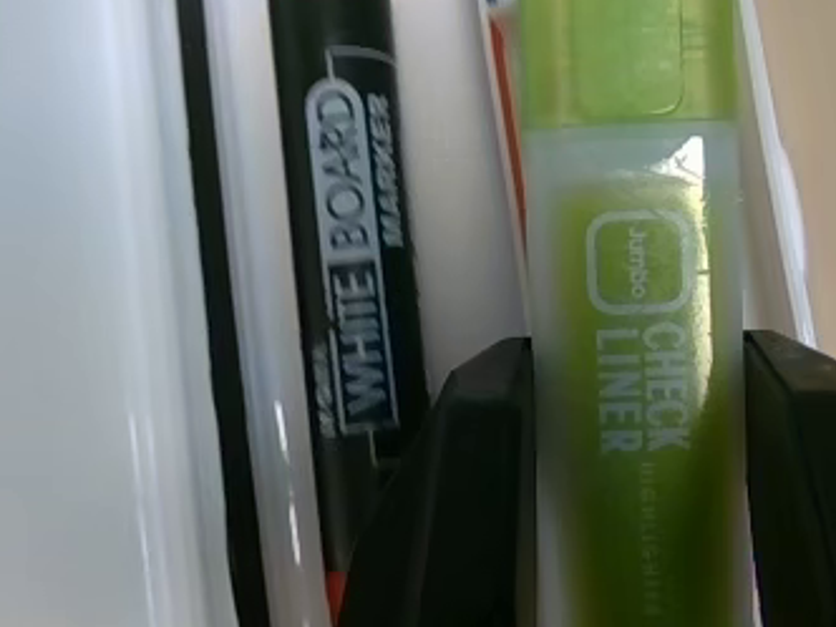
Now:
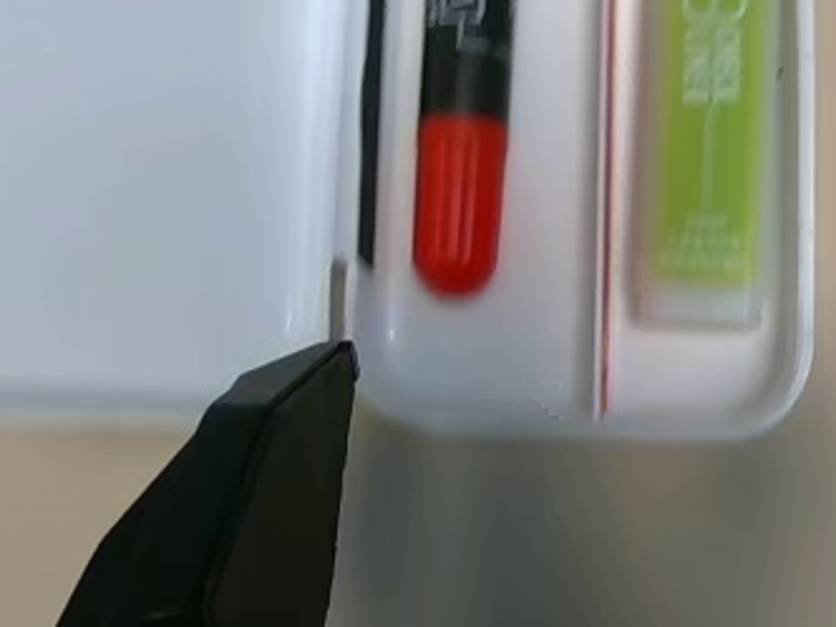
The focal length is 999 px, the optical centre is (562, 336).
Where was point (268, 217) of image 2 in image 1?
out of view
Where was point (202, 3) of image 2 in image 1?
out of view
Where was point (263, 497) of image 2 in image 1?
on the gripper
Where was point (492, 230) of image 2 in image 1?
out of view
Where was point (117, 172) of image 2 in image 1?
out of view
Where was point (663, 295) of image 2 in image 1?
out of view
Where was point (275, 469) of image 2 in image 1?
on the gripper
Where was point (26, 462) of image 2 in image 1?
out of view
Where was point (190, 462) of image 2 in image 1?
on the gripper
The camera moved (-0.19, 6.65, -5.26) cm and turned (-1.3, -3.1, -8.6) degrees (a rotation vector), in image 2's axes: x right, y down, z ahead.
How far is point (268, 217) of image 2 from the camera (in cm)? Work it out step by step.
Same point in image 1: out of view, so can't triangulate
Estimated depth ≈ 18.1 cm
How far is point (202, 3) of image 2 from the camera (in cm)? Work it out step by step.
Same point in image 1: out of view, so can't triangulate
Estimated depth ≈ 17.3 cm
